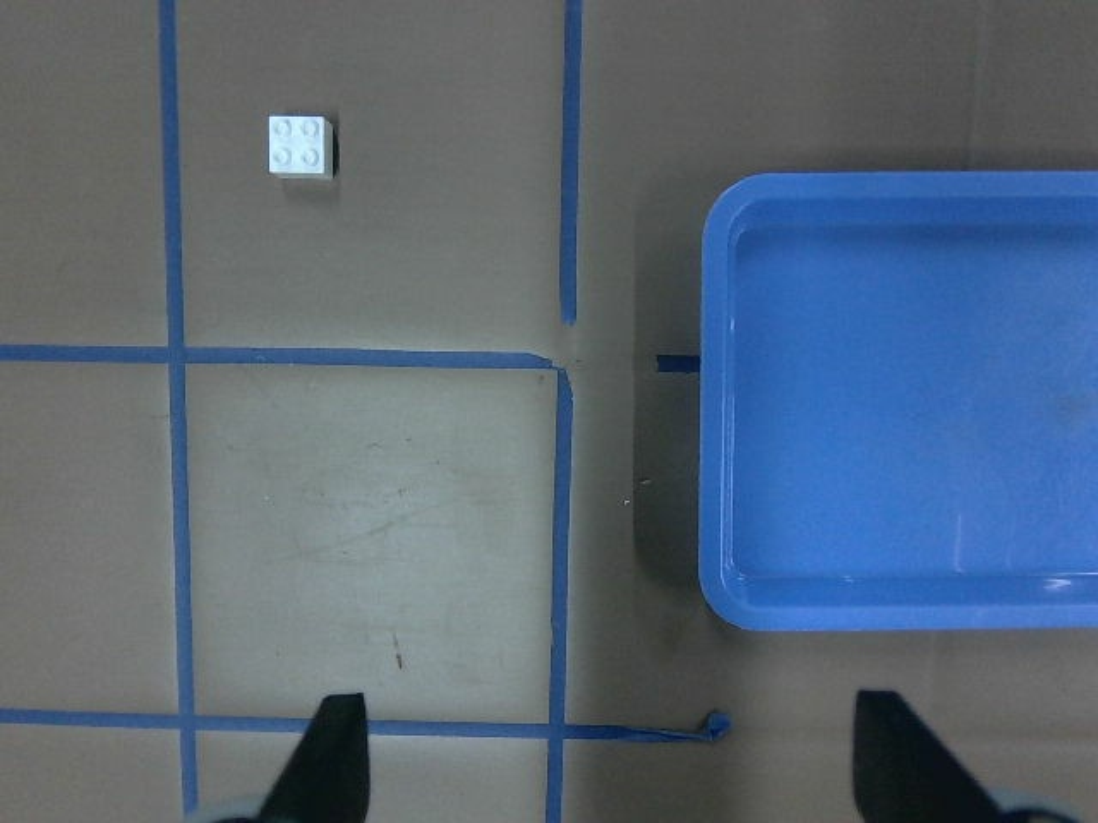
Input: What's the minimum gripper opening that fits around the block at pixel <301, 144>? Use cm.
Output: Somewhere near 3.8 centimetres.
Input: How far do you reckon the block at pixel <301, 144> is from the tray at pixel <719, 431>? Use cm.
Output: ~29.6 centimetres
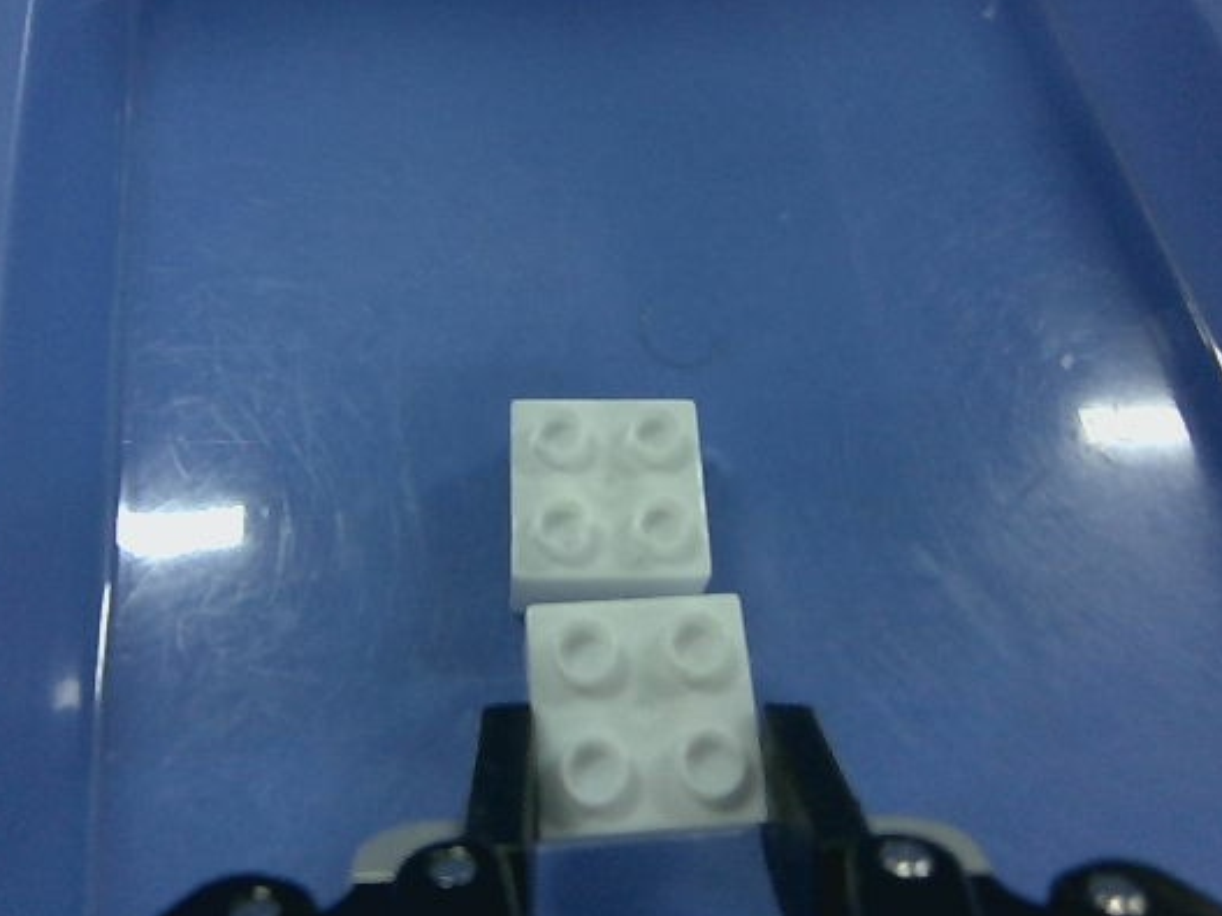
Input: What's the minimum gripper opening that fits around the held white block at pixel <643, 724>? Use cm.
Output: Somewhere near 3.1 centimetres.
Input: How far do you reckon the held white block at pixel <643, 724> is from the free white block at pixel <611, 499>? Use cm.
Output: ~4.0 centimetres
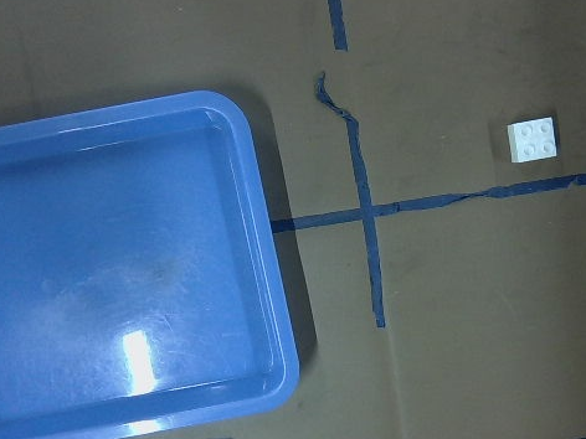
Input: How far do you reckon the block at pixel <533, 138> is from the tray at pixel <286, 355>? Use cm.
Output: ~26.6 centimetres
